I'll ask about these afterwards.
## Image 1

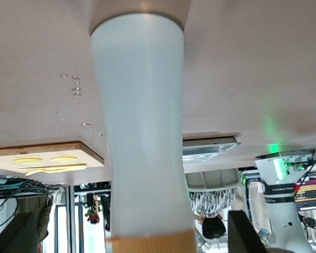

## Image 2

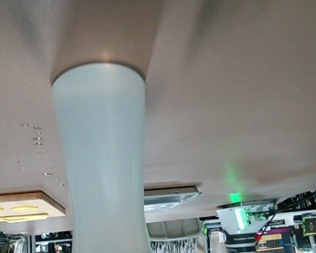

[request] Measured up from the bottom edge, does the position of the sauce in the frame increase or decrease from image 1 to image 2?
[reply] Decrease.
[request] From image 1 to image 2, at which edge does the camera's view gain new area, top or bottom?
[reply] Top.
